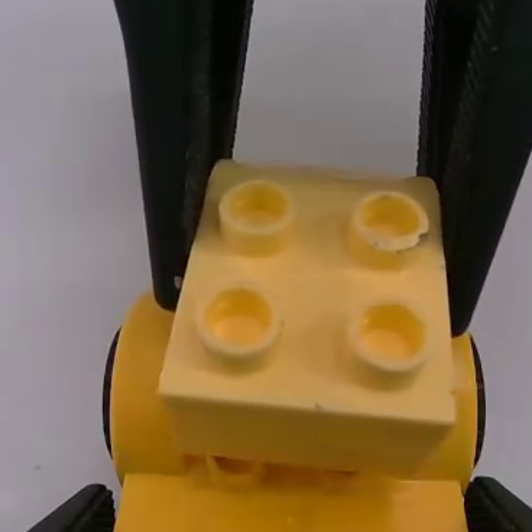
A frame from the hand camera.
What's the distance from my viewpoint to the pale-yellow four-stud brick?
7.3 centimetres

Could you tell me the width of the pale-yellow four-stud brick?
3.3 centimetres

